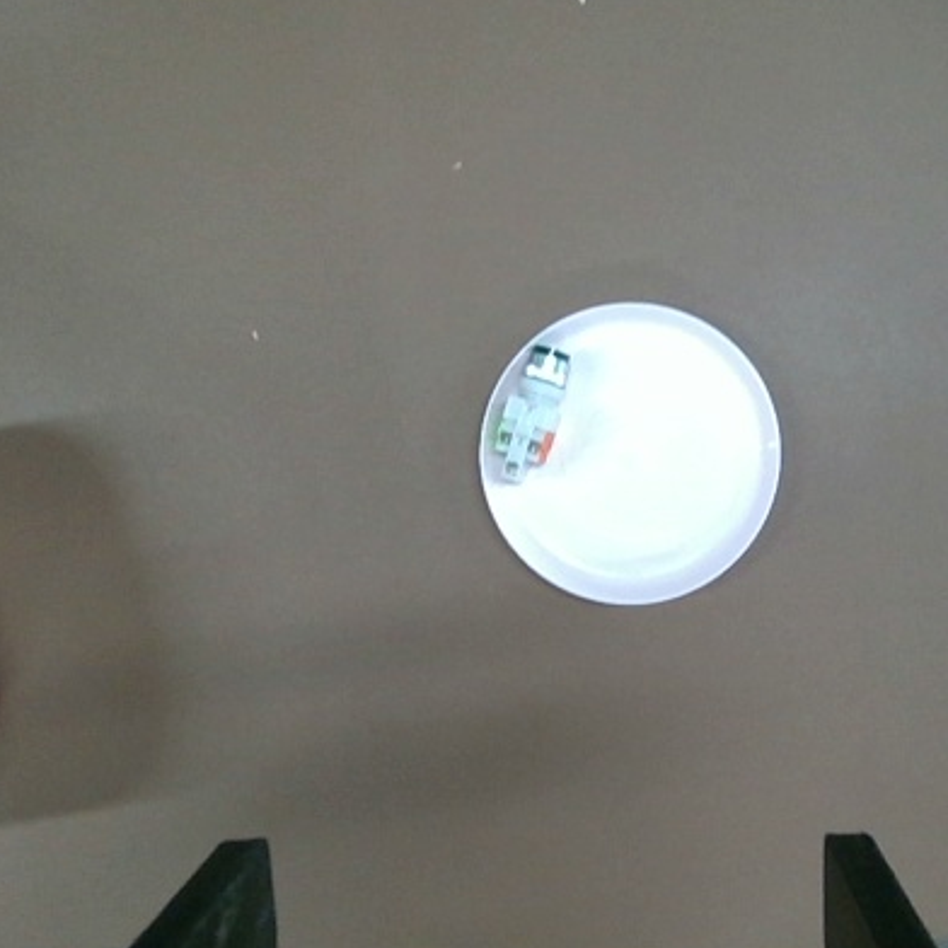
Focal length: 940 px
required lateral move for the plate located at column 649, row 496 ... right
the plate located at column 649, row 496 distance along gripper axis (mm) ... 432
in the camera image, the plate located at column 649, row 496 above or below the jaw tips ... above
